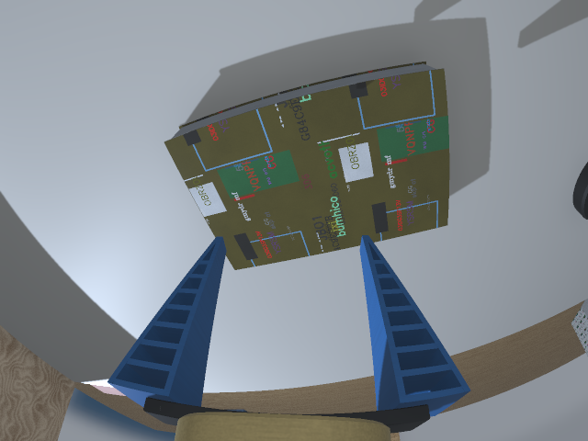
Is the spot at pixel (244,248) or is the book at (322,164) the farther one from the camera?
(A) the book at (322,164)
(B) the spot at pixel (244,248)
(B)
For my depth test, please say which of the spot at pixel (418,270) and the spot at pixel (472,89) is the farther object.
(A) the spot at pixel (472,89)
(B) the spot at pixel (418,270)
(B)
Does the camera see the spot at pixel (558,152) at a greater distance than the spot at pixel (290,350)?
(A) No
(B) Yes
(A)
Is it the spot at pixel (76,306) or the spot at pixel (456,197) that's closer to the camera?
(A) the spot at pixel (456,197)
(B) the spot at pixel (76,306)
(A)
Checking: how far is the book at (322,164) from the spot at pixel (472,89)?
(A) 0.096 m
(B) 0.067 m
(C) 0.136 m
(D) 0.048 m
(C)
